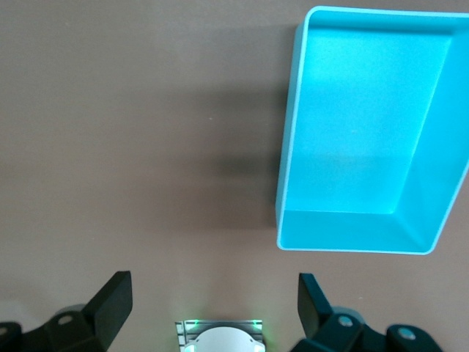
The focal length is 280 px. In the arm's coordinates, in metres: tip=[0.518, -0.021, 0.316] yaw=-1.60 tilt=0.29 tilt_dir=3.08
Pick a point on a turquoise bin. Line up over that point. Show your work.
Turquoise bin: at (375, 148)
Where the gripper would land: (228, 136)
Offset right in the picture ≈ 0.240 m
Offset up in the picture ≈ -0.022 m
Picture right, in the arm's axes = (cos(yaw), sin(yaw)) = (cos(-1.60), sin(-1.60)) = (-0.029, -1.000)
Picture up, in the arm's axes = (-sin(yaw), cos(yaw)) = (1.000, -0.029)
Move = offset right · picture right + offset up · picture up = 0.240 · (-0.029, -1.000) + (-0.022) · (1.000, -0.029) = (-0.029, -0.239) m
New position = tip + move = (0.518, -0.021) + (-0.029, -0.239) = (0.489, -0.260) m
Distance to move = √((-0.029)² + (-0.239)²) = 0.241 m
Lined up before moving (within 0.02 m)? 0.241 ≥ 0.02, so no
